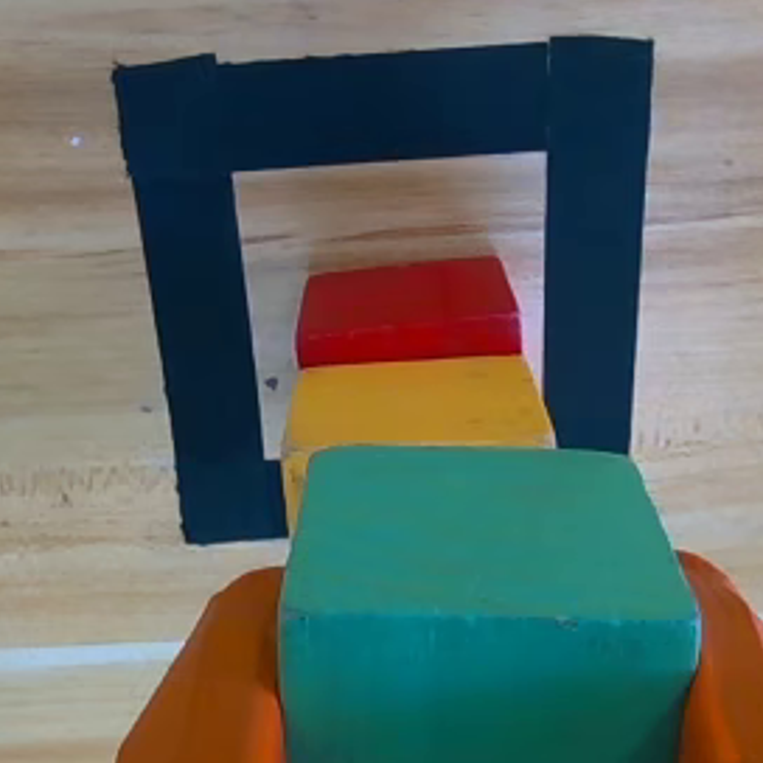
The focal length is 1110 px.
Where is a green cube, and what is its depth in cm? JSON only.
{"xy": [489, 612], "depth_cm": 10.7}
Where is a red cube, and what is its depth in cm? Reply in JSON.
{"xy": [408, 312], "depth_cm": 20.1}
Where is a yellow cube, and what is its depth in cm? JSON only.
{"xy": [458, 402], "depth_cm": 17.6}
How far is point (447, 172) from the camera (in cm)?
21.9
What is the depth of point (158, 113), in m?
0.213
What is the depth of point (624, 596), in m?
0.110
